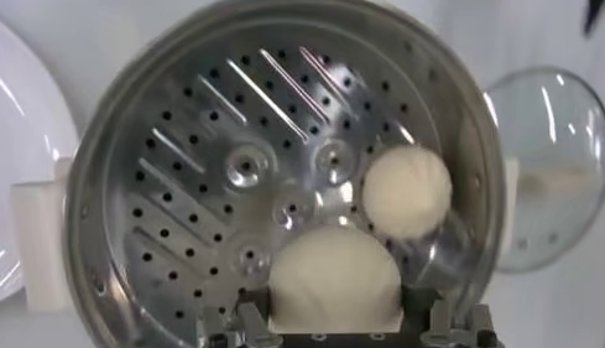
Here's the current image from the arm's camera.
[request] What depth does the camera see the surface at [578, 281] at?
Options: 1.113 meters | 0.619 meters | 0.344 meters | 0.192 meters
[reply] 0.619 meters
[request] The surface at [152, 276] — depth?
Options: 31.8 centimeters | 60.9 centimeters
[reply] 31.8 centimeters
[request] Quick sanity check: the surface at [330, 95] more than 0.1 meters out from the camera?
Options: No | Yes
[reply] Yes
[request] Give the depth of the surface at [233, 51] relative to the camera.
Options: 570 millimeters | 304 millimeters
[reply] 304 millimeters
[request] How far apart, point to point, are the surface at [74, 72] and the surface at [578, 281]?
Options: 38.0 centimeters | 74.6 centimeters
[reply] 74.6 centimeters
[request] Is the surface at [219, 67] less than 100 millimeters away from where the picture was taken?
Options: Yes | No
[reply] No
